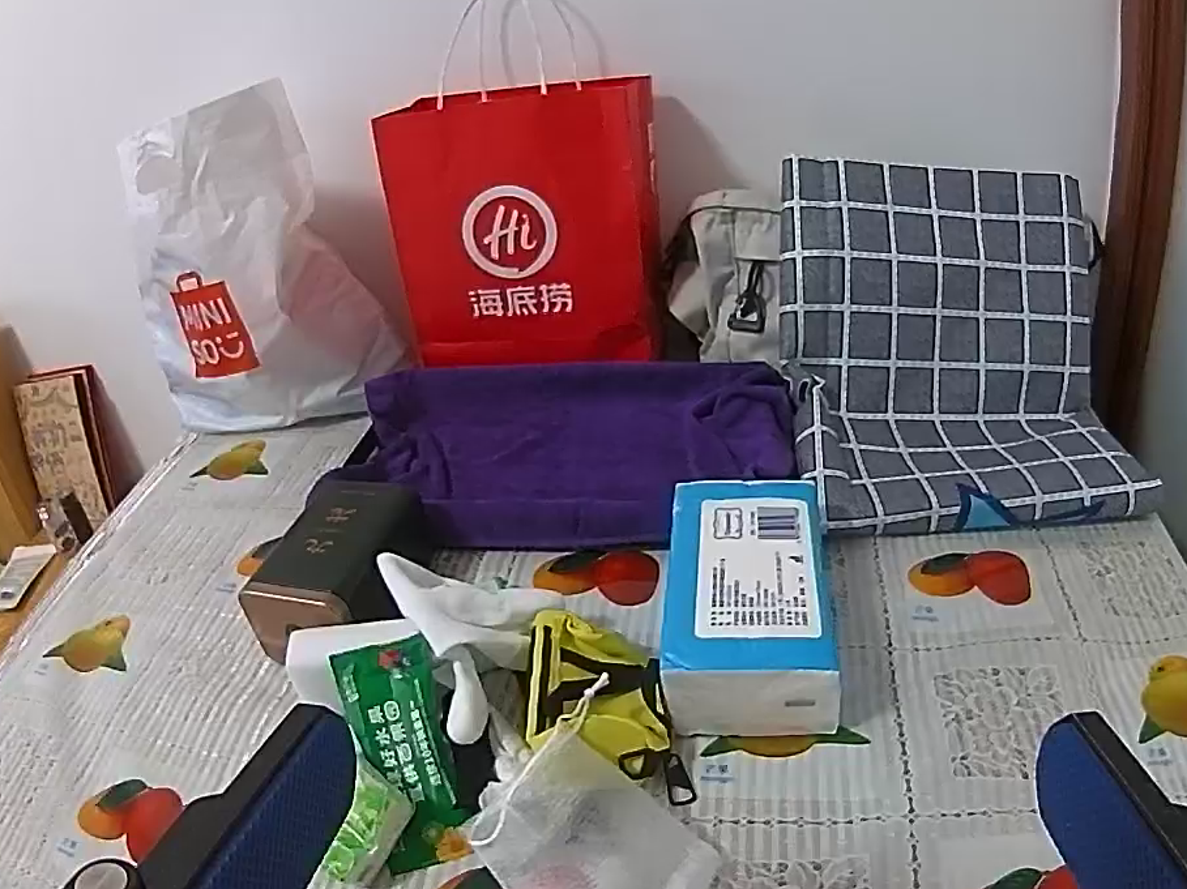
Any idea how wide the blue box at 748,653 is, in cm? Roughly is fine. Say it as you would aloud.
Nine centimetres
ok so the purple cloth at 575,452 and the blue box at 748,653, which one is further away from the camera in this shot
The purple cloth
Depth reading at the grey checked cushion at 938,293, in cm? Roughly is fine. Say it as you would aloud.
Sixty-two centimetres
